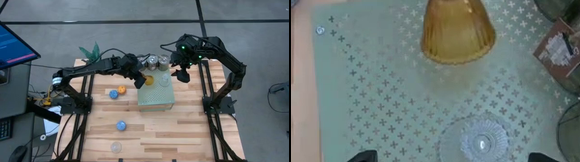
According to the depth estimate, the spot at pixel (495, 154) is 299 millimetres from the camera.
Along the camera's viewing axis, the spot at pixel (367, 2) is 348 millimetres out.
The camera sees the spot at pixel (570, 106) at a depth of 317 millimetres.
